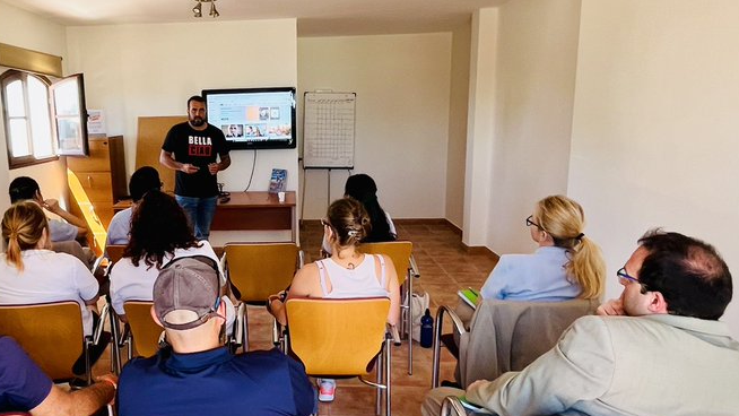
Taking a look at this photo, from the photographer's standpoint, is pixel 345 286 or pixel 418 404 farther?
pixel 418 404

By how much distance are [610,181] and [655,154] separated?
457 millimetres

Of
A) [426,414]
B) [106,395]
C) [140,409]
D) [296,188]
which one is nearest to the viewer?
[140,409]

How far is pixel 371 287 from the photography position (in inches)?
97.2

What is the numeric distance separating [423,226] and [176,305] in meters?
6.58

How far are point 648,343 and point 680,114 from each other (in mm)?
1899

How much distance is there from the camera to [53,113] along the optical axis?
16.7 ft

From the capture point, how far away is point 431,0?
544 cm

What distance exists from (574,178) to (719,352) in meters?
2.69

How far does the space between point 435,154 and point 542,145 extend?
3.11 metres

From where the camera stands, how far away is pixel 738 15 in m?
2.75

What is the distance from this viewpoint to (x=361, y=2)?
5.25 m

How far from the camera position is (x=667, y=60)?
3.21m

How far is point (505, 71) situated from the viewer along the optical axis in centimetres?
602

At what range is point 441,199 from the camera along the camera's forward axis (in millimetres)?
8239

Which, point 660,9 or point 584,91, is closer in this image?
point 660,9

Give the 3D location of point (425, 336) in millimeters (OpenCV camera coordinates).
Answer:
(326, 859, 3797)

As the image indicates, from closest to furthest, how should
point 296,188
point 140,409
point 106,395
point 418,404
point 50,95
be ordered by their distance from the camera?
point 140,409
point 106,395
point 418,404
point 50,95
point 296,188

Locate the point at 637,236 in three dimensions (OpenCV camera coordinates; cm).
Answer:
(142, 17, 345)

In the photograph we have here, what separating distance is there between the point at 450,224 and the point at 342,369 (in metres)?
5.66

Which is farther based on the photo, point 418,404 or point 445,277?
point 445,277

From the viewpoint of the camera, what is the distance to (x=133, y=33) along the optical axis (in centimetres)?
564

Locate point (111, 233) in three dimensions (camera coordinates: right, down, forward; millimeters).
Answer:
(-1765, 174, 3433)
